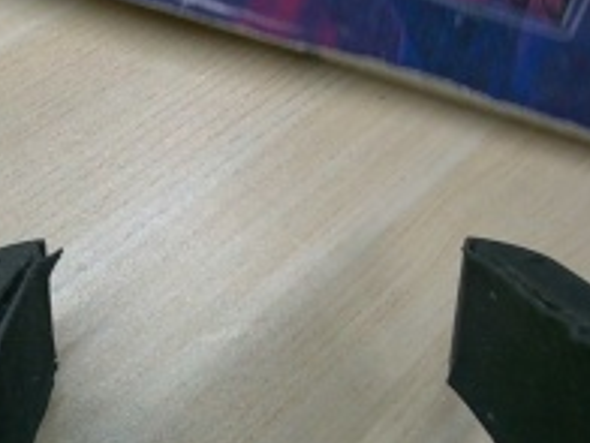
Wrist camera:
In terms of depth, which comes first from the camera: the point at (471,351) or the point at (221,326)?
the point at (471,351)
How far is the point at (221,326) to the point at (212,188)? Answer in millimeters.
about 29 mm
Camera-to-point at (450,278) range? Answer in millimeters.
about 135 mm
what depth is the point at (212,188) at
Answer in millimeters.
about 130 mm
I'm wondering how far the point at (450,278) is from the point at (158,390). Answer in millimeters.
about 62 mm
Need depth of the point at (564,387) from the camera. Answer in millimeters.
about 74 mm
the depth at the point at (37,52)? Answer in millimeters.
about 134 mm
